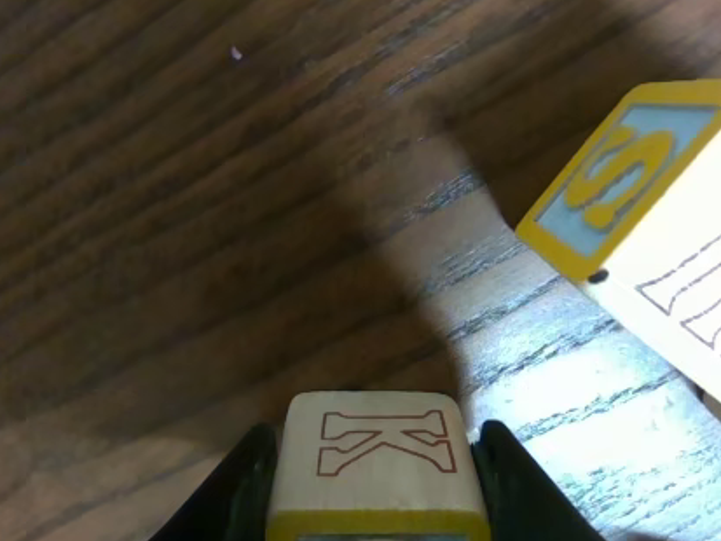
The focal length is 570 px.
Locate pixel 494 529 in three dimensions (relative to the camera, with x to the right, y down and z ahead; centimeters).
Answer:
(1.9, 3.6, 7.8)

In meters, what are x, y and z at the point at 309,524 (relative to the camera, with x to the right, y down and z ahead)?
(-0.006, 0.033, 0.073)

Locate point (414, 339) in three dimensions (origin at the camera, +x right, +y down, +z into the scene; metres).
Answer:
(0.009, 0.012, 0.099)

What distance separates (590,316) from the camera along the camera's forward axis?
9.8 centimetres

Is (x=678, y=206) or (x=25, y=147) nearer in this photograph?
(x=678, y=206)

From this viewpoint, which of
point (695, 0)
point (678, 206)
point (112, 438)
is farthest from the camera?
point (112, 438)

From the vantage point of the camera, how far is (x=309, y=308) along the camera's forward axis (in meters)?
0.097

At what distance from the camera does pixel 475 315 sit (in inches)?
3.85

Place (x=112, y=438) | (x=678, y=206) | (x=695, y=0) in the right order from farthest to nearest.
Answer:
1. (x=112, y=438)
2. (x=695, y=0)
3. (x=678, y=206)

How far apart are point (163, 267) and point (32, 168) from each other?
25 mm

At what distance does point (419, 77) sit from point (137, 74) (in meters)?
0.043

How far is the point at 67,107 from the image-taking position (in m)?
0.087

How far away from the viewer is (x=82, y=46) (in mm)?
84

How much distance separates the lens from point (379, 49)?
0.085 metres

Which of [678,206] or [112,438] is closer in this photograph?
[678,206]

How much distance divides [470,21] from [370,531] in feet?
0.241

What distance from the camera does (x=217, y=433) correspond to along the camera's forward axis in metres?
0.104

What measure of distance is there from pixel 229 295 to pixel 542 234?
0.052 m

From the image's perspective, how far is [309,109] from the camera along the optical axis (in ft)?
0.288

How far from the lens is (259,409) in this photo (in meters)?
0.103

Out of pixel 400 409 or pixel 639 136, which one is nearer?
pixel 639 136
